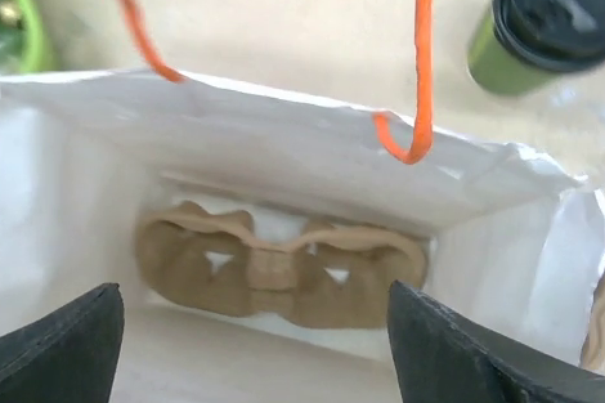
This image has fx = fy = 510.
Input: I need the distance from the fingertips to the small green coffee cup at (567, 5). (in cm) Number only.
Output: 28.8
Input: What is the projected distance from the fingertips to the brown pulp cup carrier at (283, 280) along the approach direction? (in cm) Number only.
Output: 13.6
Input: Along the line the hand is pointing, how far ahead of the fingertips does the paper bag at (55, 161) lie? (in cm) Number only.
Output: 9.1
Input: Relative to my fingertips, how far to the side is the paper bag at (55, 161)? (in cm)
Output: left: 9.1
Input: Quick one: lateral offset from the jaws to the brown pulp cup carrier at (283, 280)? (in cm)
Output: right: 2.0
